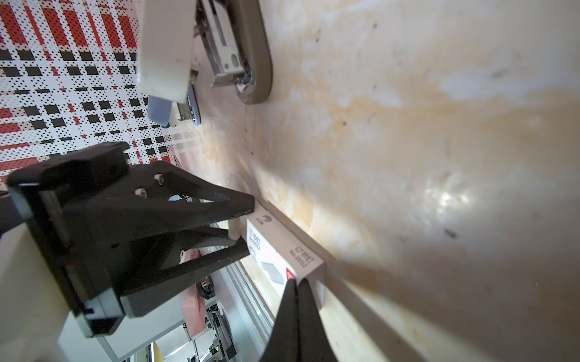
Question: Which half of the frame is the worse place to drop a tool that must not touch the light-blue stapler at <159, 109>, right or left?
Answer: Left.

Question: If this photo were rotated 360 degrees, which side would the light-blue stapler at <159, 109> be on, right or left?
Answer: Left.

